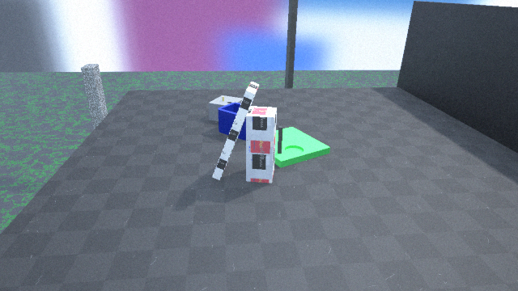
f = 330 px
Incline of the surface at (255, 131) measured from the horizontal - 90°
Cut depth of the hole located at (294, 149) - 0.006m
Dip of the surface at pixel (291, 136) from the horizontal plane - 0°
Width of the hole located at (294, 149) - 0.040m
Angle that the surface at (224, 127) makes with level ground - 90°
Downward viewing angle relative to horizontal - 25°
